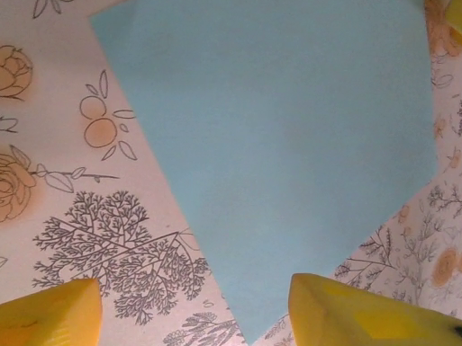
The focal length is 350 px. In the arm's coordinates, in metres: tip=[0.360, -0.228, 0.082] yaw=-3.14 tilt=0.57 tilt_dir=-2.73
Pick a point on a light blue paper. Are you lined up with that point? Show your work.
Light blue paper: pixel (272, 69)
Where the gripper would land: (116, 217)
Offset right in the picture ≈ 0.080 m
Offset up in the picture ≈ 0.060 m
Picture right, in the arm's axes = (cos(yaw), sin(yaw)) = (cos(-3.14), sin(-3.14)) = (-1.000, -0.002)
Picture up, in the arm's axes = (-sin(yaw), cos(yaw)) = (0.002, -1.000)
Move = offset right × picture right + offset up × picture up = 0.080 × (-1.000, -0.002) + 0.060 × (0.002, -1.000) = (-0.080, -0.060) m
Target = tip + move = (0.360, -0.228) + (-0.080, -0.060) = (0.280, -0.288) m
Distance to move = √((-0.080)² + (-0.060)²) = 0.100 m
Lined up (within 0.02 m)? 0.100 ≥ 0.02, so no
